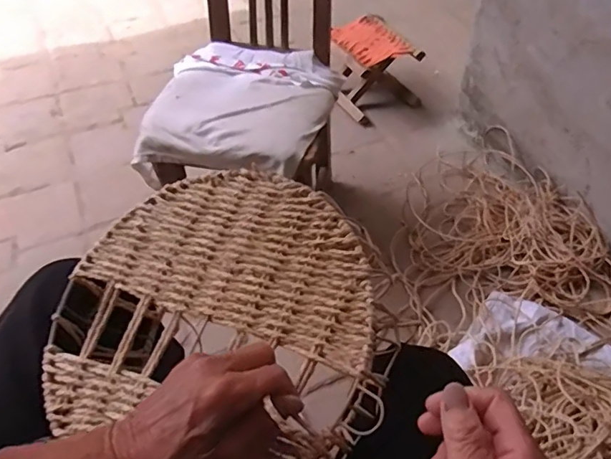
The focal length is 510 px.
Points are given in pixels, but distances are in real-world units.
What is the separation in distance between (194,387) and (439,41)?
1.928 m

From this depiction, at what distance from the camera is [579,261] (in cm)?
108.8

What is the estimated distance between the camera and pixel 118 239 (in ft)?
1.648

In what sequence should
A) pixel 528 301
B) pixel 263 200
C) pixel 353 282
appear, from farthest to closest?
pixel 528 301 > pixel 263 200 > pixel 353 282

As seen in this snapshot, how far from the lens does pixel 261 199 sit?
1.565 ft

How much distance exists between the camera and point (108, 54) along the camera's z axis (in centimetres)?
187.9

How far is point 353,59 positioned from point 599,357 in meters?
1.034

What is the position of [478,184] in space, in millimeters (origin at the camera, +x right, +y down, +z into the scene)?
(470, -121, 1333)

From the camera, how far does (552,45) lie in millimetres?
1093

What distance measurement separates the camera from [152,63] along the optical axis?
1.852m

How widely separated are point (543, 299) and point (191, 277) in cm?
88.6

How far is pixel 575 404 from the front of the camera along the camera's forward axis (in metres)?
0.834

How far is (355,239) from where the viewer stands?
1.430 ft

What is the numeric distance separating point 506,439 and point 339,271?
19.2cm

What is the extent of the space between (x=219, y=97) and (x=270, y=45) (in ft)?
0.650

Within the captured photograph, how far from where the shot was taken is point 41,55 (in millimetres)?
1928

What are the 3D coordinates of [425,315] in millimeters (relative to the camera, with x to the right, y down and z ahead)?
(254, 182, 1041)

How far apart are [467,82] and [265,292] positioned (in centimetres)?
120.0

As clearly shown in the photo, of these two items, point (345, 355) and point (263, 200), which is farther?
point (263, 200)

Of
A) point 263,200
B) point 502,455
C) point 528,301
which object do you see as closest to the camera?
point 502,455

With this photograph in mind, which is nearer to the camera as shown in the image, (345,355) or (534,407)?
(345,355)

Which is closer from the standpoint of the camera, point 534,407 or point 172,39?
point 534,407

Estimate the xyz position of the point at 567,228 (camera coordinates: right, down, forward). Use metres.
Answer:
(0.629, -0.002, 1.149)
